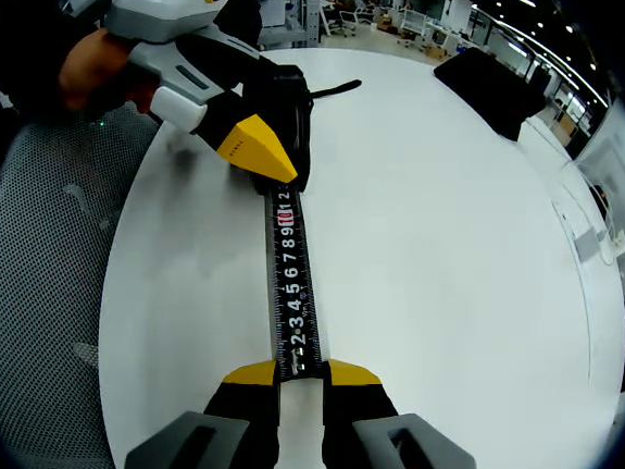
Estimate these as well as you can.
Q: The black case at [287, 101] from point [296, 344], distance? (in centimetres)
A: 15.3 centimetres
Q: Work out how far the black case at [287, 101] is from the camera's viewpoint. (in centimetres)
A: 14.2 centimetres
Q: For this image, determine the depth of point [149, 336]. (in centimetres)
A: 11.9 centimetres
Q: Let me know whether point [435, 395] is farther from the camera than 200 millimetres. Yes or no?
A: No
